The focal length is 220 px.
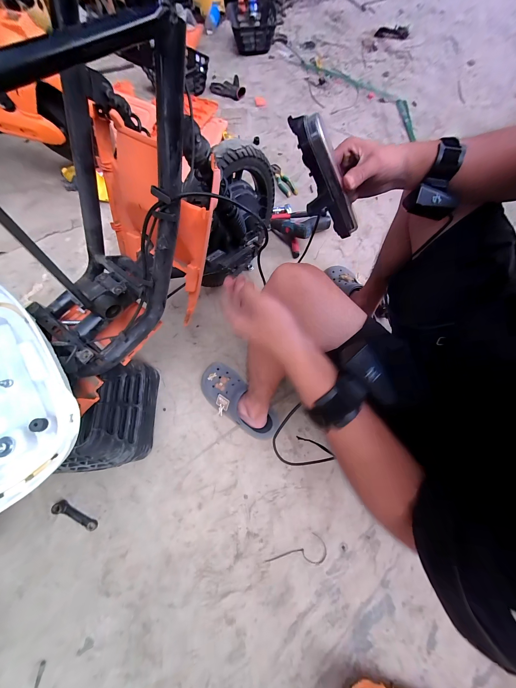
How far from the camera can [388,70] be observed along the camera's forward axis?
52.19 inches

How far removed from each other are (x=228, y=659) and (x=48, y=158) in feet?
6.210

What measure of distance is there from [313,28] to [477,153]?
7.765ft

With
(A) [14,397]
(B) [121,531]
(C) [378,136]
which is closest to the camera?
(A) [14,397]

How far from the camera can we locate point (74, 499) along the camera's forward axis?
596mm

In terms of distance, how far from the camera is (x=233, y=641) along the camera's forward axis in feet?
1.649

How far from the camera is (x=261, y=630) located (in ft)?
1.654

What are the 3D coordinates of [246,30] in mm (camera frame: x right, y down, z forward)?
(-76, -2095, 1470)

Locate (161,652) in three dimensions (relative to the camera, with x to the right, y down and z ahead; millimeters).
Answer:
(-222, 709, 506)

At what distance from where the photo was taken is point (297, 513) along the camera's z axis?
585 mm

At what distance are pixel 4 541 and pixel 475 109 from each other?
249.6 cm

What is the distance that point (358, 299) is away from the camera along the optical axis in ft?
2.236

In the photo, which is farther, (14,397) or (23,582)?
(23,582)

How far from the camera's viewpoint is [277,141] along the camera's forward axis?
1088 mm

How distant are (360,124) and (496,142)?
120.1 centimetres

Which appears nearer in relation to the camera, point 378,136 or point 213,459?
point 213,459

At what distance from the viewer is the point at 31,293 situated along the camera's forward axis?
2.739ft

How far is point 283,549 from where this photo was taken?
562 mm

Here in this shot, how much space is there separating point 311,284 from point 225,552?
0.682 meters

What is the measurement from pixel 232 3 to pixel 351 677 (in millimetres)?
3404

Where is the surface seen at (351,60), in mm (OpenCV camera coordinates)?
(585, -1780, 1385)

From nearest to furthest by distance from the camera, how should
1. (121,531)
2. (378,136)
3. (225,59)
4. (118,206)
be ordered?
(118,206)
(121,531)
(378,136)
(225,59)

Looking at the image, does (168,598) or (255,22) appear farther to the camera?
(255,22)
